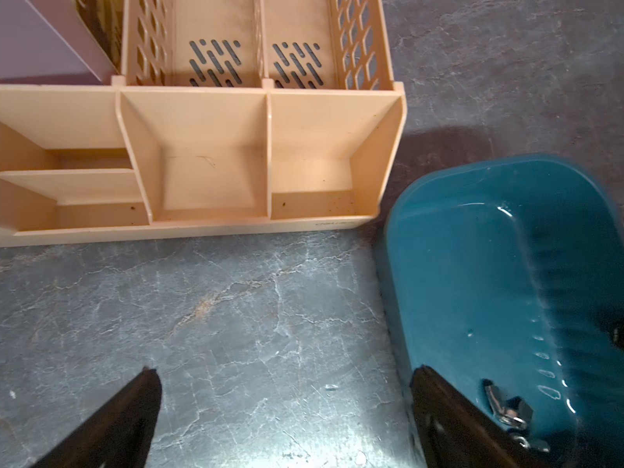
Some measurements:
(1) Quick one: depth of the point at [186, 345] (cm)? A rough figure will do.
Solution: About 20 cm from the camera.
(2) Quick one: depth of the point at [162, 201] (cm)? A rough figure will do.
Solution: About 18 cm from the camera.
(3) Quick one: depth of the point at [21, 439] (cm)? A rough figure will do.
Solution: About 17 cm from the camera.
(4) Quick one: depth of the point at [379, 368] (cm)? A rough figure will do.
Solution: About 23 cm from the camera.
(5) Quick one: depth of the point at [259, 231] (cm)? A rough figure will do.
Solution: About 21 cm from the camera.
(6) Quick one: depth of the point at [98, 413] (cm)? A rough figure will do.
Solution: About 7 cm from the camera.
